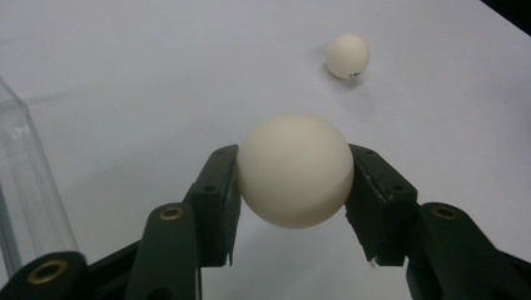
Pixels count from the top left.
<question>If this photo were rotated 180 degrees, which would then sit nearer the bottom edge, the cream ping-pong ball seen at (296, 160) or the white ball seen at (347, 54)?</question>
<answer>The white ball.</answer>
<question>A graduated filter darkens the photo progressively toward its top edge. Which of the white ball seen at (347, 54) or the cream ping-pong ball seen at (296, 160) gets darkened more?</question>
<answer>The white ball.</answer>
